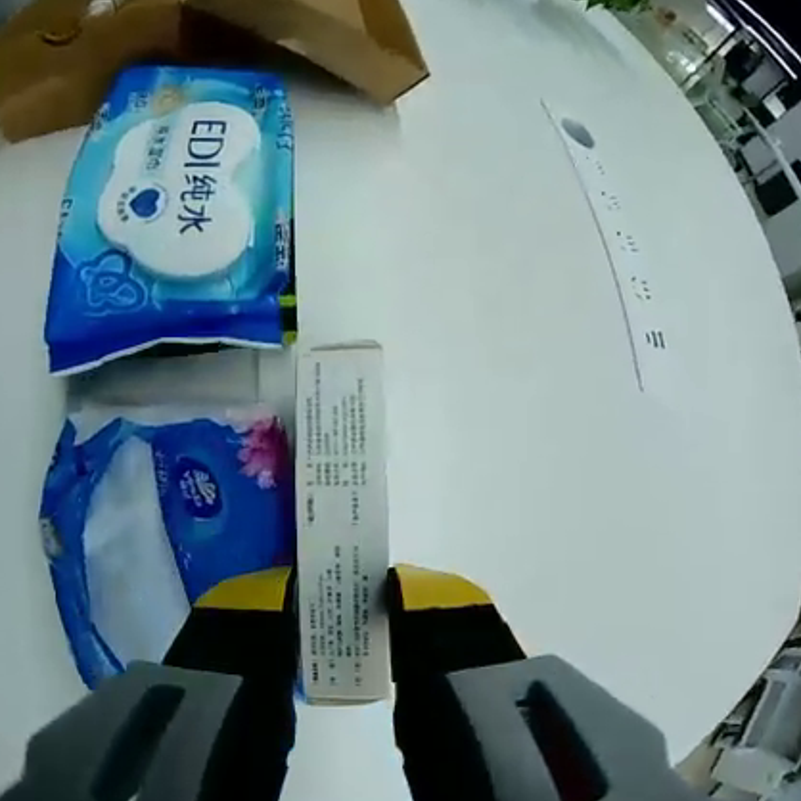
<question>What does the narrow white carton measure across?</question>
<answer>Best guess: 1.1 in.</answer>
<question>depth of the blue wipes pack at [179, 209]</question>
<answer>Its depth is about 6.1 in.</answer>
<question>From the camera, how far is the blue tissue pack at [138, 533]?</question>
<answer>Looks like 4.3 in.</answer>
